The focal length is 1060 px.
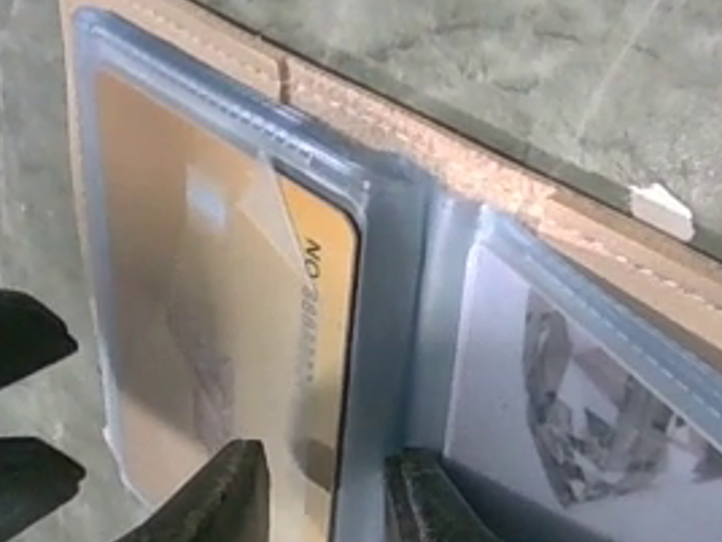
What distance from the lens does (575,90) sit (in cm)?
11.0

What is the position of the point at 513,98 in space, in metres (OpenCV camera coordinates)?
(0.017, -0.019, 0.117)

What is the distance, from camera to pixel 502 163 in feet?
0.388

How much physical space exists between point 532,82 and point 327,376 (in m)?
0.048

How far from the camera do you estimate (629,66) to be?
10.4cm

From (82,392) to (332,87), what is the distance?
134 millimetres

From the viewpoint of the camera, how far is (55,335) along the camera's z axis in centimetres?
18.0

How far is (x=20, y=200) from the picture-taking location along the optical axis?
0.230 m

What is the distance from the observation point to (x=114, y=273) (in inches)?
7.02

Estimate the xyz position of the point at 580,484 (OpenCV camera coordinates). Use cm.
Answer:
(2.5, 2.4, 11.8)

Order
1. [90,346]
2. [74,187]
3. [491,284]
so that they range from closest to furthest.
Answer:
[491,284] < [74,187] < [90,346]

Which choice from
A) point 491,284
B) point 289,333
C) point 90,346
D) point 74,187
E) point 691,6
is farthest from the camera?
point 90,346

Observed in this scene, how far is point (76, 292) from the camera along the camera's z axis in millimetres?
225

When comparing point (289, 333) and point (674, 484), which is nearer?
point (674, 484)

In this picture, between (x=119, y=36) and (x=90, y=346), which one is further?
(x=90, y=346)

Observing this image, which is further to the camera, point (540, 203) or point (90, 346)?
point (90, 346)

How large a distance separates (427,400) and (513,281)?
27 millimetres

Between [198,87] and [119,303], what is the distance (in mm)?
53

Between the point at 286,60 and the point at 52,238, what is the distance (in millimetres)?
104

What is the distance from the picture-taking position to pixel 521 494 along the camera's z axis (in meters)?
0.127

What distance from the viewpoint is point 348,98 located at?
13.2cm

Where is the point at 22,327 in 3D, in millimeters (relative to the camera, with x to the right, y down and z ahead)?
(-55, 9, 173)
